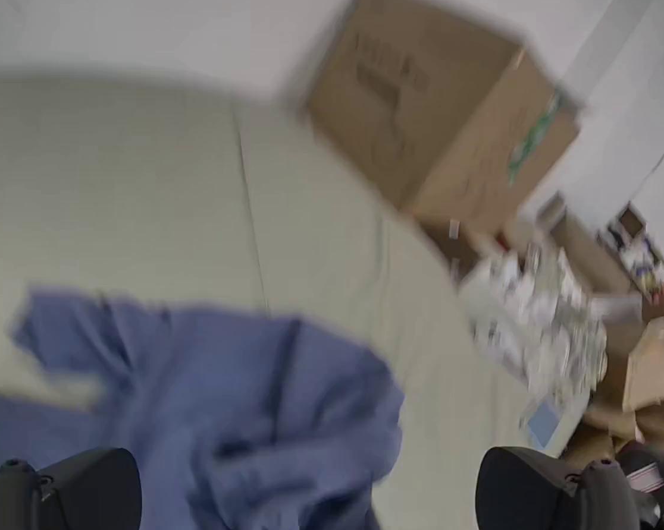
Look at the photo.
Input: So how far away from us is the point at column 80, row 139 in this picture? (in centimetres) Digits only.
Output: 45.3
Input: Depth of the point at column 409, row 177 from the viewer? (in centimetres) Digits only.
Output: 78.0
Input: the point at column 545, row 95 further than 160 cm from cam
True or false?
Output: false
Input: How far away from the viewer does the point at column 444, row 114 sit? (in centimetres) Digits only.
Output: 69.6
Input: How much distance lies between the point at column 409, row 177 and the point at column 444, row 114, point to point? (in centimetres) Digits only.
Output: 17.2
Input: What is the depth value of the point at column 400, row 478? (in centimetres) Digits only.
Output: 31.8
Input: closer one? the point at column 474, row 344 / the point at column 249, row 115
Output: point at column 474, row 344
Input: How far apart, point to point, are the point at column 249, row 115 and the point at column 545, row 95? (in centimetres) Digits only.
Output: 76.3
